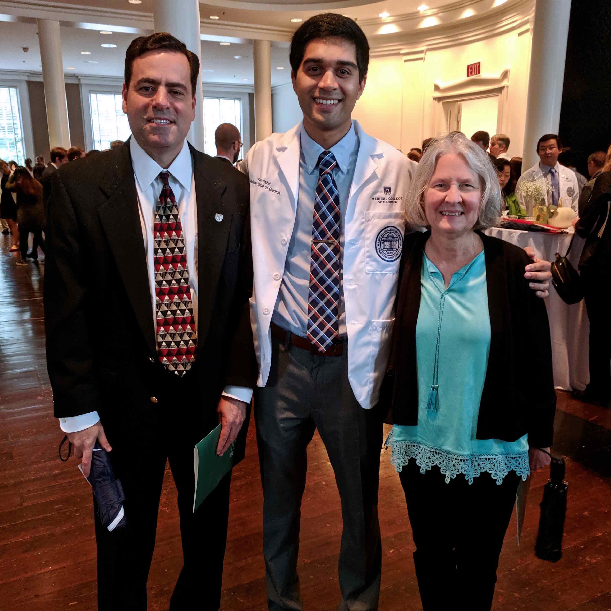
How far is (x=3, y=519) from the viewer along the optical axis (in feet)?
7.69

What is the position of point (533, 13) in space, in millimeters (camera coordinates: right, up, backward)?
(3445, 4410, -8066)

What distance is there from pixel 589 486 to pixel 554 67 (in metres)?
5.10

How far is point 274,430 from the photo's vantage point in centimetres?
161

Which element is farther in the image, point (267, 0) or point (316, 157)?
point (267, 0)

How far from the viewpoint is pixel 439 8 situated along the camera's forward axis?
9.38 m

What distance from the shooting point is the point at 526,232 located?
3.66 metres

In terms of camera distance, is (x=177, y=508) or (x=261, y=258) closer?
(x=261, y=258)

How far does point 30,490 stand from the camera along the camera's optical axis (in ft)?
8.43

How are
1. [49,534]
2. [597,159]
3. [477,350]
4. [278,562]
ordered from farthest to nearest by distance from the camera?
1. [597,159]
2. [49,534]
3. [278,562]
4. [477,350]

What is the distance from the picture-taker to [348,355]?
1.50m

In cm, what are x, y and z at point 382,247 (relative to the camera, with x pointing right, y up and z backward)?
(22, 16, -151)

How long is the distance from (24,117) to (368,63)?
61.7 feet

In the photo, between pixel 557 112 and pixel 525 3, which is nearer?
pixel 557 112

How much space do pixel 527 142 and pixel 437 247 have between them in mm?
5586

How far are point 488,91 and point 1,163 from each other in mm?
9939

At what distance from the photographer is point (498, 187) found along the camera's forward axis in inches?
56.3

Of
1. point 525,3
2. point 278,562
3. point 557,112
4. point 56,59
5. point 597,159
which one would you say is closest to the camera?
point 278,562

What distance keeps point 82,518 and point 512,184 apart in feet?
15.6

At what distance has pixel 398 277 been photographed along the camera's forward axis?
1534 millimetres

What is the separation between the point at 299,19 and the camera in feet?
33.1

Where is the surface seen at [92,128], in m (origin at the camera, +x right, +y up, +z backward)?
(-7.21, 6.00, -18.12)

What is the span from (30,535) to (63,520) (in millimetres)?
139
